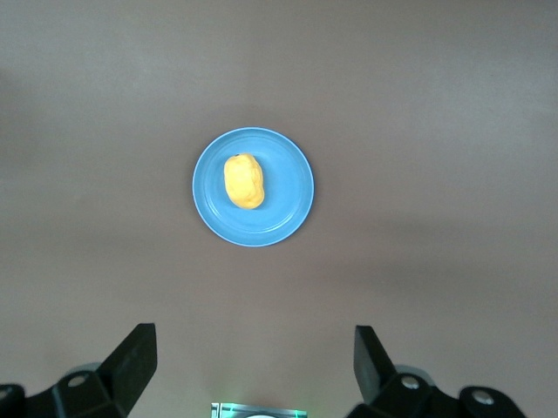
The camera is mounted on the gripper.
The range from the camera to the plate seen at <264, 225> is 58.3 centimetres.
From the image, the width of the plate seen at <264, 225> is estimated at 19.9 centimetres.
